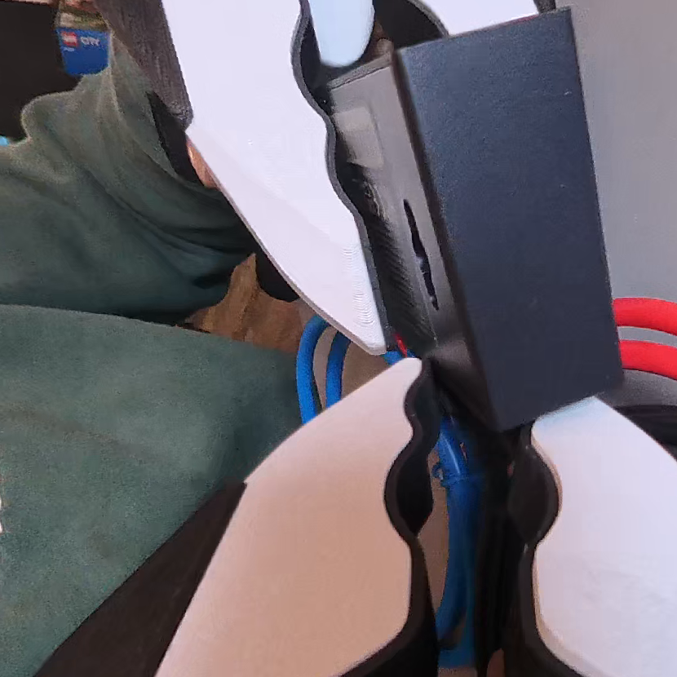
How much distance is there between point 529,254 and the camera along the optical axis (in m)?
0.094

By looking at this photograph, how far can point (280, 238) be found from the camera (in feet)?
0.440

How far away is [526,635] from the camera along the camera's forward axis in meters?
0.067

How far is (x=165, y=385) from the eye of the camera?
1.121 feet

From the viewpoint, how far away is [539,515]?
0.093m

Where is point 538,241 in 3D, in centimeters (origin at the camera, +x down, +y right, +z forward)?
(-1.4, 3.0, 9.4)

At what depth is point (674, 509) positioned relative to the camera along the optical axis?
0.263ft

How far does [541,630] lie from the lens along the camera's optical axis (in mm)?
67

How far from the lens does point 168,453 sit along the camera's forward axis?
0.308 metres

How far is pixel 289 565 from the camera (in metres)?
0.082
